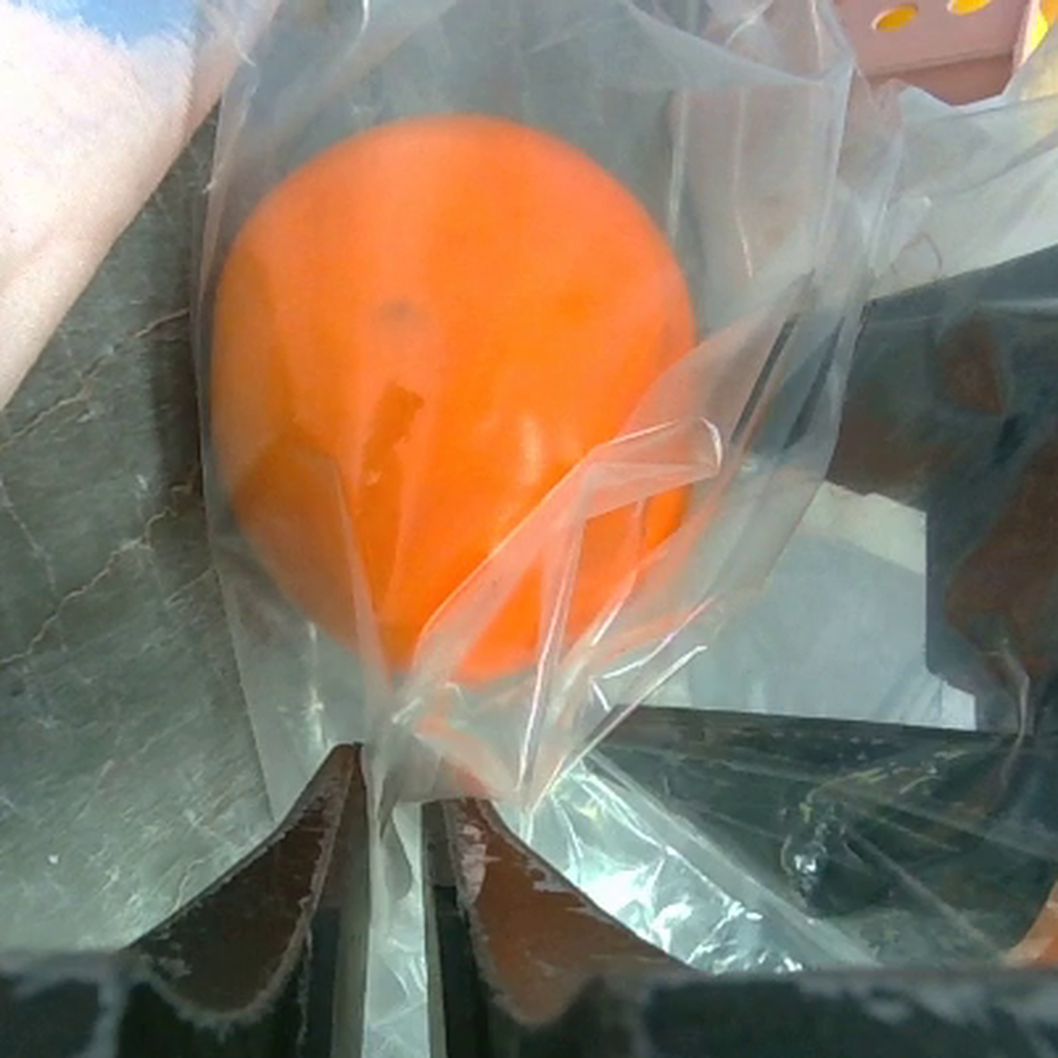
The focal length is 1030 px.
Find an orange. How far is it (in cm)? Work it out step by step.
Pixel: (449, 315)
Edges: (255, 208), (558, 483)
Apparent span = sqrt((558 - 255)**2 + (483 - 208)**2) = 409 px
Physical span ~ 5.7 cm
Depth = focal length * physical span / apparent span = 1030 * 5.7 / 409 = 14.4 cm
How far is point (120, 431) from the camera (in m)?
0.14
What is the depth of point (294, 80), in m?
0.16
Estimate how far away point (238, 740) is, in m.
0.17
